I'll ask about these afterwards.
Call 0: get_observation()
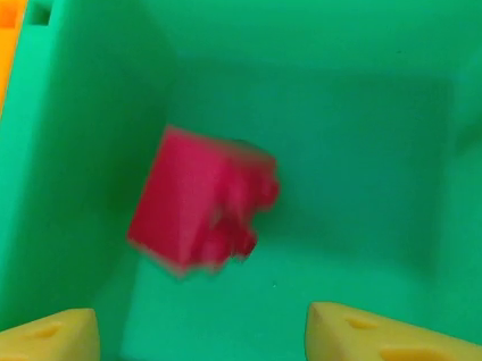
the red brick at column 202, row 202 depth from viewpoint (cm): 12
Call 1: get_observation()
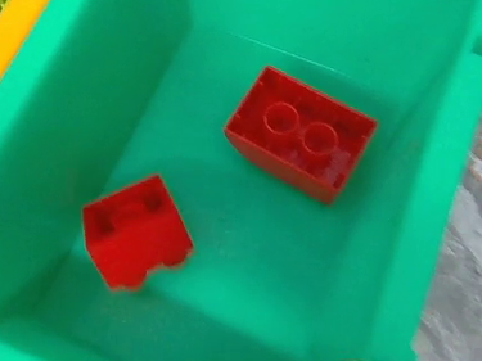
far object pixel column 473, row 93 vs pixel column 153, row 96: pixel column 153, row 96
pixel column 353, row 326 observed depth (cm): 13
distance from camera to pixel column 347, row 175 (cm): 18
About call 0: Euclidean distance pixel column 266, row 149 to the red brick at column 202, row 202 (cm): 4
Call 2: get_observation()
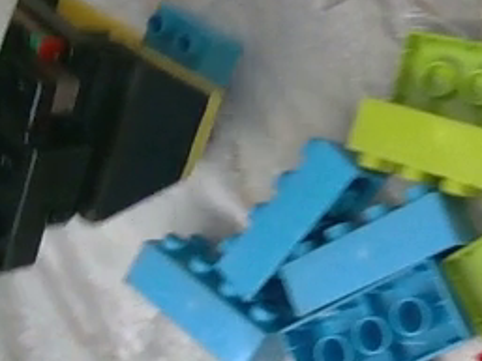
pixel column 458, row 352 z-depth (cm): 26
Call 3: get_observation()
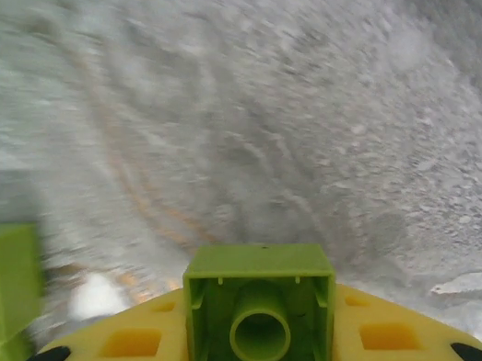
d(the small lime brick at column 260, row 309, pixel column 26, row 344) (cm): 10
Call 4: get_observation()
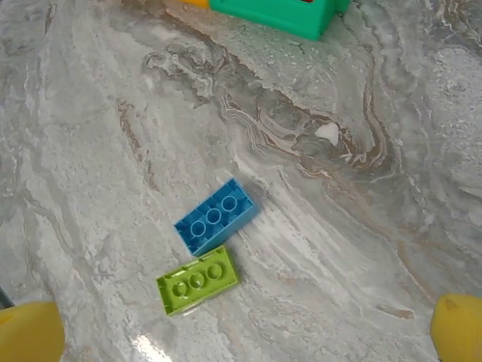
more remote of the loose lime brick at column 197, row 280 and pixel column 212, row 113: pixel column 212, row 113
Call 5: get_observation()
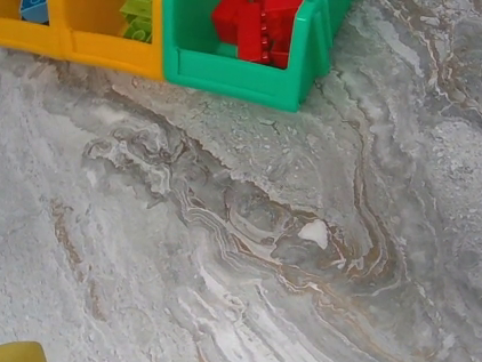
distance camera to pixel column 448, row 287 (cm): 26
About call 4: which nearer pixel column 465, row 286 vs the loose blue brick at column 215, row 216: pixel column 465, row 286
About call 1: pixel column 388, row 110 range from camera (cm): 21
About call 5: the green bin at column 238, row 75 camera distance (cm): 33
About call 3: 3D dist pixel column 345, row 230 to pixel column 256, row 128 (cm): 4
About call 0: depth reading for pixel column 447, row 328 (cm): 13
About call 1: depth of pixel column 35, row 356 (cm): 14
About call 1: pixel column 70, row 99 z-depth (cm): 15
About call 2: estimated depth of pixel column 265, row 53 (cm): 31
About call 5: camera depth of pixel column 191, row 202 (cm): 35
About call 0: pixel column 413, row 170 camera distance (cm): 15
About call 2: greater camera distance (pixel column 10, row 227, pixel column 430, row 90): pixel column 430, row 90
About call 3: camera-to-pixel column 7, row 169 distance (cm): 12
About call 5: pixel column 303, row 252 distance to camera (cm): 30
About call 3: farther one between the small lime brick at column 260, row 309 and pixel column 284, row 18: pixel column 284, row 18
